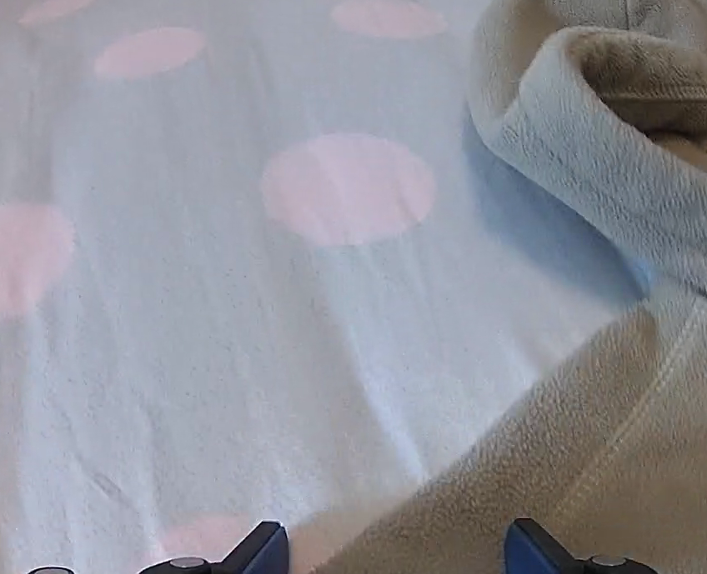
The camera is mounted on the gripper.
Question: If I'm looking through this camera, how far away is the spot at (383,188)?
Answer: The camera is 24.3 cm from the spot at (383,188).

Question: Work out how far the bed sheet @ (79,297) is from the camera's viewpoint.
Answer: I'd say 21.3 cm.

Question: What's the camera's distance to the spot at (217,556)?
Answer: 14.9 cm from the camera.

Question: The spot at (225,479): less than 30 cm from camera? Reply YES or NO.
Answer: YES.

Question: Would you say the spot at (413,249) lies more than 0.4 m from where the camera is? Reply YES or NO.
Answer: NO.

